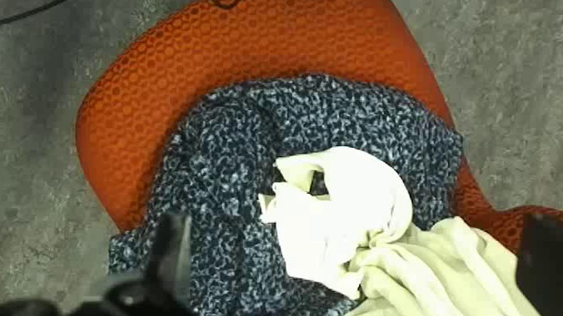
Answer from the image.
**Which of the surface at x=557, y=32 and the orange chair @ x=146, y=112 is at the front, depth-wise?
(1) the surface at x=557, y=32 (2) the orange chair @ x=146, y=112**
2

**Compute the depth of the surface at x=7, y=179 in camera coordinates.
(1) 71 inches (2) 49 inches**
2

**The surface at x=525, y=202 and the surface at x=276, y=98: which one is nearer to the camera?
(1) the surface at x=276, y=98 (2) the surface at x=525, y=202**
1

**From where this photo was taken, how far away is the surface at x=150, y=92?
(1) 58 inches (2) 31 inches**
2

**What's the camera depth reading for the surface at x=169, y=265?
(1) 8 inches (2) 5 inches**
2

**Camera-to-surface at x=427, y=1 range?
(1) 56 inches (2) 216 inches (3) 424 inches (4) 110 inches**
1

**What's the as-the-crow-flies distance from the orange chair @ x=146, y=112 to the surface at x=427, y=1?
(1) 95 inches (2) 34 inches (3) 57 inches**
2

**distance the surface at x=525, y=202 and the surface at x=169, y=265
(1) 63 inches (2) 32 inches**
1

